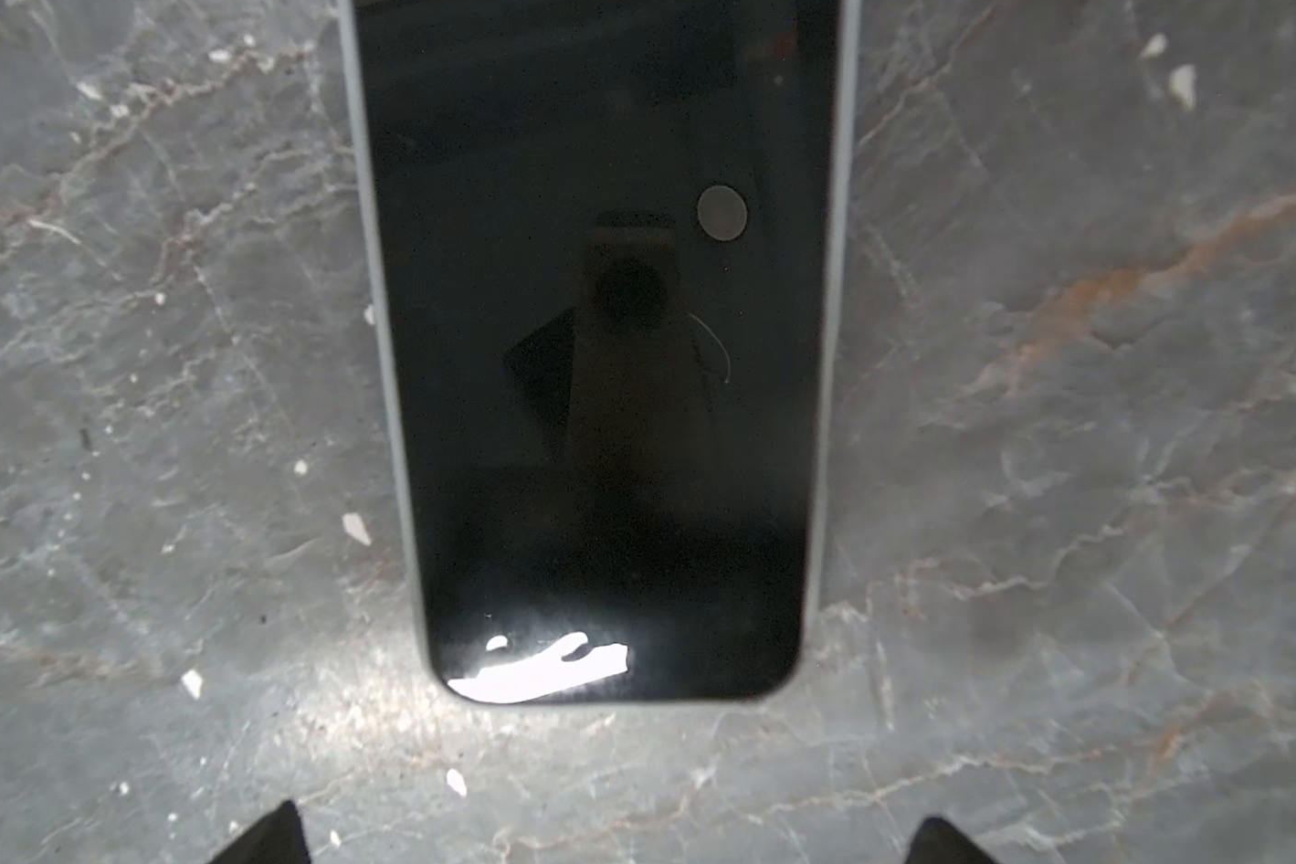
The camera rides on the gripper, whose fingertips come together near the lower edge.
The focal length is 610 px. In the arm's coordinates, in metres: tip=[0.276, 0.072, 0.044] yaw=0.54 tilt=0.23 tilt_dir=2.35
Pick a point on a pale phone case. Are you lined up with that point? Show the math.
Pale phone case: pixel (395, 420)
Going straight down, the gripper lands at: (610, 712)
Gap right in the image ≈ -0.038 m
Gap up in the image ≈ 0.057 m
Image right, in the arm's axes = (cos(yaw), sin(yaw)) = (cos(0.54), sin(0.54)) = (0.858, 0.514)
Image up, in the arm's axes = (-sin(yaw), cos(yaw)) = (-0.514, 0.858)
Move = gap right × image right + gap up × image up = -0.038 × (0.858, 0.514) + 0.057 × (-0.514, 0.858) = (-0.062, 0.029) m
Goal = tip + move = (0.276, 0.072) + (-0.062, 0.029) = (0.214, 0.101) m
Length of the move = √((-0.062)² + 0.029²) = 0.068 m
Lined up (within 0.02 m)? 0.068 ≥ 0.02, so no
